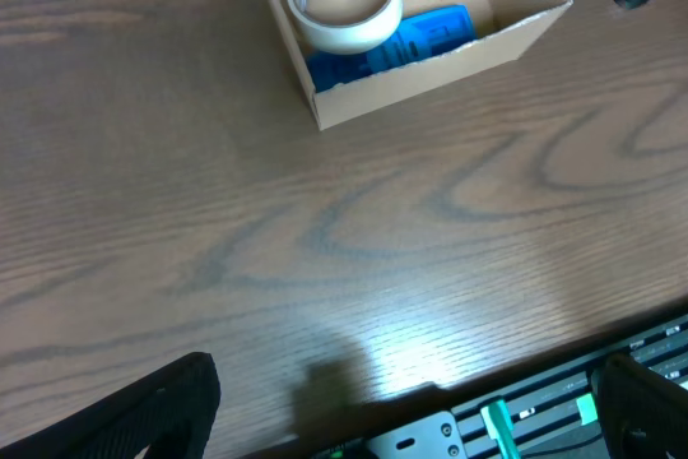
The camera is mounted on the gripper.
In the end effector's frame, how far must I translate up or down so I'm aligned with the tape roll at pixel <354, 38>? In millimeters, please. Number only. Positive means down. -65
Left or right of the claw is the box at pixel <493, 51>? right
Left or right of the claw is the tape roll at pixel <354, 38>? left
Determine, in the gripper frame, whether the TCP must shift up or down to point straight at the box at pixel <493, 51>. up
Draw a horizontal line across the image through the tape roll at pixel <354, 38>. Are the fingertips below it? yes
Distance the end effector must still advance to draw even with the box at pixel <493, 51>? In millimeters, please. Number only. 280
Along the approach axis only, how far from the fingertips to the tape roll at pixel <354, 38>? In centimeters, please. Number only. 27.2
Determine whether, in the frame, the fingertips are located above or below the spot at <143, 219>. below
